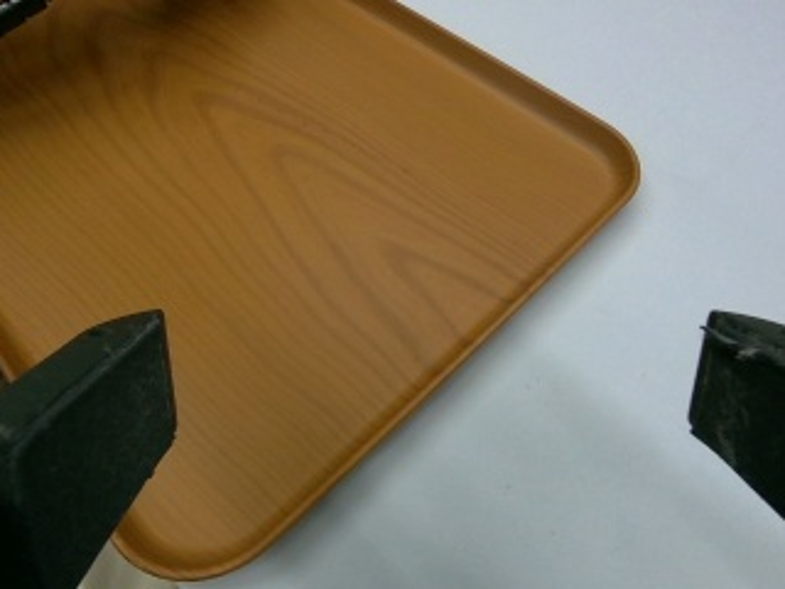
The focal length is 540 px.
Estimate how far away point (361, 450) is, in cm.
17.9
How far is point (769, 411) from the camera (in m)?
0.076
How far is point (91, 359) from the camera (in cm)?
7.3
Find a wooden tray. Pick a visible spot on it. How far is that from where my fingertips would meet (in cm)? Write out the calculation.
Where the fingertips would meet: pixel (426, 325), depth: about 11.2 cm
Wooden tray: pixel (268, 165), depth: about 25.5 cm
Forward = object depth - fingertip depth = 25.5 - 11.2 = 14.3 cm
Right of the fingertips: about -6.4 cm
Down from the fingertips: about -6.8 cm
Straight-line distance = sqrt(forward^2 + right^2 + down^2) = sqrt(14.3^2 + (-6.4)^2 + (-6.8)^2) = 17.1 cm
